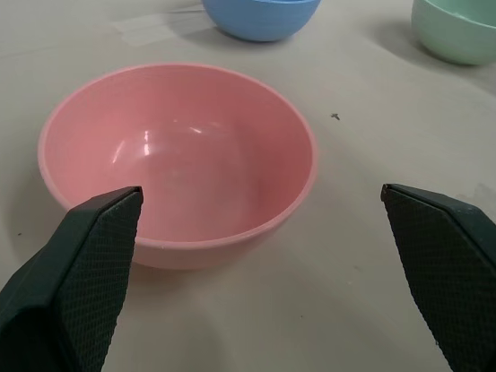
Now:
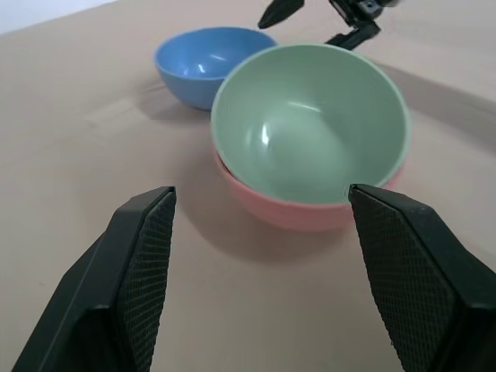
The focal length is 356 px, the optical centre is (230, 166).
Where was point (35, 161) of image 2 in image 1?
[64, 52]
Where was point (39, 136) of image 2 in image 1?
[68, 32]
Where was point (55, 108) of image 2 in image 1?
[83, 10]
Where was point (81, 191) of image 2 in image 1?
hidden
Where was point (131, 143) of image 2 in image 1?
[163, 53]
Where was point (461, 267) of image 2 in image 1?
on the gripper
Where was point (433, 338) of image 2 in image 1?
on the gripper
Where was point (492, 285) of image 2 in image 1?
on the gripper
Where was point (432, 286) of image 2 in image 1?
on the gripper
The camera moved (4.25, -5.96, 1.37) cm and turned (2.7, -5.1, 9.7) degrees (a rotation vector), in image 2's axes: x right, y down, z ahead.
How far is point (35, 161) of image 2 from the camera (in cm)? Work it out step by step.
Match in image 1: (64, 52)
Lens distortion: small
With the camera's turn undone = (64, 52) rotated by (-2.7, 5.1, -9.7) degrees = (88, 99)
Parallax in y = 99 − 161 = -62 px
Pixels from centre = 99 − 166 = -67 px
Depth = (focal length × move down − pixels from centre × move ahead) / parallax = (356 × (-5.96) − (-67) × 1.37) / (-62) = (-2121.76 − (-91.79)) / (-62) = -2029.97 / (-62) = 32.7 cm
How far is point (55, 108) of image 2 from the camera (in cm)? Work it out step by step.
Match in image 1: (83, 10)
Lens distortion: small
With the camera's turn undone = (83, 10) rotated by (-2.7, 5.1, -9.7) degrees = (100, 57)
Parallax in y = 57 − 108 = -51 px
Pixels from centre = 57 − 166 = -109 px
Depth = (focal length × move down − pixels from centre × move ahead) / parallax = (356 × (-5.96) − (-109) × 1.37) / (-51) = (-2121.76 − (-149.33)) / (-51) = -1972.43 / (-51) = 38.7 cm
